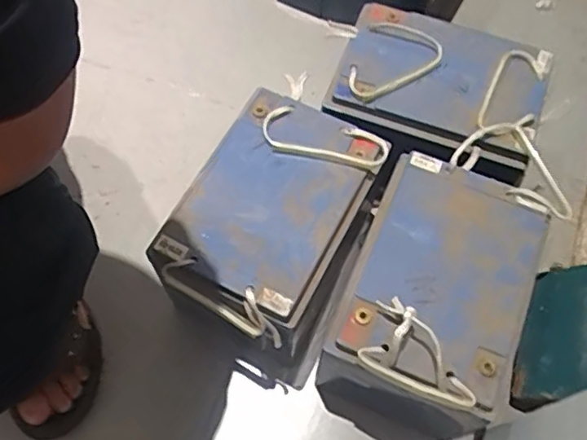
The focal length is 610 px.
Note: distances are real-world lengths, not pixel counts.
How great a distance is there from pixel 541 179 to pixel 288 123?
0.268 meters

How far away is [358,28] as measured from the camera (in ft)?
2.369

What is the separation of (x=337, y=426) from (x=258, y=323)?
0.187 m

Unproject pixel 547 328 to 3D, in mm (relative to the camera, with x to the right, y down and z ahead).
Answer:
(279, 120, 668)

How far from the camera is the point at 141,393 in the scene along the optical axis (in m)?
0.689

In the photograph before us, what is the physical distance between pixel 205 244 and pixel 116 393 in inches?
9.35

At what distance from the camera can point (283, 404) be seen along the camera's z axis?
26.93 inches

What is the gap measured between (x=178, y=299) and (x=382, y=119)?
0.321 m

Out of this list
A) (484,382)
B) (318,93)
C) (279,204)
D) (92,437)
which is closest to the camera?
(484,382)

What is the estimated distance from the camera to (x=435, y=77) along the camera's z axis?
706mm

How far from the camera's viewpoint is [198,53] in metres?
0.966

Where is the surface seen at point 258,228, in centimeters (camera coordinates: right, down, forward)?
(-3.3, 0.8, 58.0)

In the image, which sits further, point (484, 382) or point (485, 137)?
point (485, 137)

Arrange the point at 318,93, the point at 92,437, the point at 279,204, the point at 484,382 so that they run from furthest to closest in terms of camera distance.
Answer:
the point at 318,93, the point at 92,437, the point at 279,204, the point at 484,382

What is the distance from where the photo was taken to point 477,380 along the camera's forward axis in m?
0.523

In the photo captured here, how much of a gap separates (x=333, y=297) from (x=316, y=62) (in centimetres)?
37.5

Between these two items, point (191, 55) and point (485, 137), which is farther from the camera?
point (191, 55)

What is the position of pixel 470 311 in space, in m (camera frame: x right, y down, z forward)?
(0.157, 0.082, 0.541)

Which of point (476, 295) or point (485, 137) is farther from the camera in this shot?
point (485, 137)

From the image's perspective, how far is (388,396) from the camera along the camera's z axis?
0.677 meters

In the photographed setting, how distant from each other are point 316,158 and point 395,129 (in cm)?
10.3

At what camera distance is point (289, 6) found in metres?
0.982

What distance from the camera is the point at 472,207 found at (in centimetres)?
59.7
